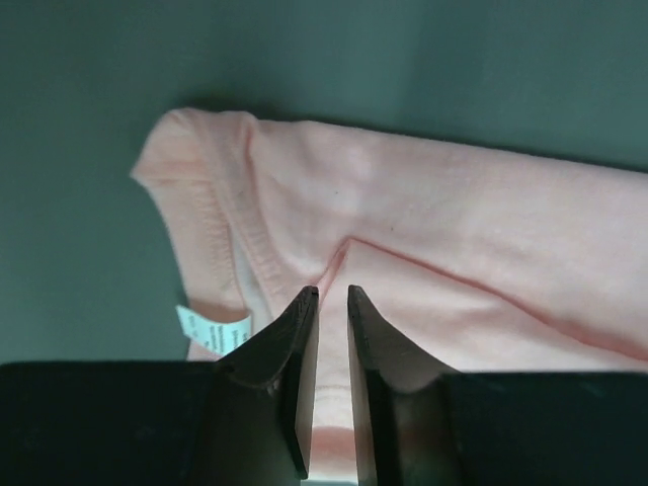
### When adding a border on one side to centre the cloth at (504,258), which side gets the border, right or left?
right

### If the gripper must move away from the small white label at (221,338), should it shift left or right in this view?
right

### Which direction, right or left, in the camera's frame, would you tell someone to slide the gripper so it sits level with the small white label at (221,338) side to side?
left

